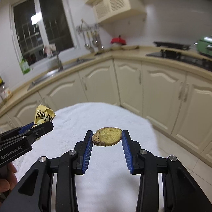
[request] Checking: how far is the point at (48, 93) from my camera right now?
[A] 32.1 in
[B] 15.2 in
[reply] [A]
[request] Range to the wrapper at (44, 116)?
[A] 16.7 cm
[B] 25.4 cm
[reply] [A]
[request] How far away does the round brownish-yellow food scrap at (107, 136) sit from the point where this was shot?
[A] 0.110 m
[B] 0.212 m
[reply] [A]
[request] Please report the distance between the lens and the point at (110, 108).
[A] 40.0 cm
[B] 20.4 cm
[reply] [A]
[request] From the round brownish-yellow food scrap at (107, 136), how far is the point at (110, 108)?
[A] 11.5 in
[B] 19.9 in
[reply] [A]
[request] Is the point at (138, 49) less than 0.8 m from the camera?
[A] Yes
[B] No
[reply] [B]
